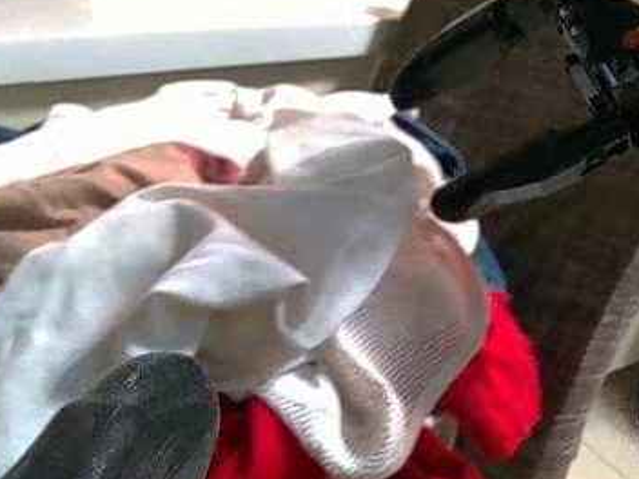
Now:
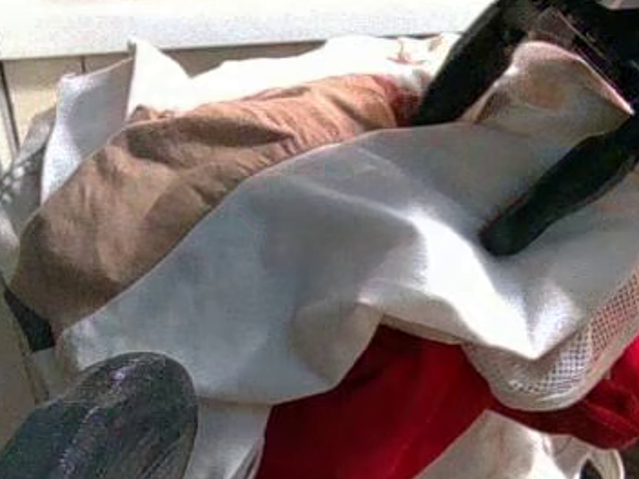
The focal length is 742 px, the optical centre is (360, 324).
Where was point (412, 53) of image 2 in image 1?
[246, 105]
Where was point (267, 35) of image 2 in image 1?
[107, 65]
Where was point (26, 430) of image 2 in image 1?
on the gripper
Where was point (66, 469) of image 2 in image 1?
on the gripper
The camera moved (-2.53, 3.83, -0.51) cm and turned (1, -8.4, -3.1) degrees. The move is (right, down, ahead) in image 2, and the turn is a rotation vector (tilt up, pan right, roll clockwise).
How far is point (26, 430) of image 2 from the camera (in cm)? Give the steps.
In image 1: it moves with the camera, so can't triangulate
Estimated depth: about 7.3 cm
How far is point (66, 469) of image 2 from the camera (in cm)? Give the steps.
In image 1: it moves with the camera, so can't triangulate
Estimated depth: about 6.8 cm
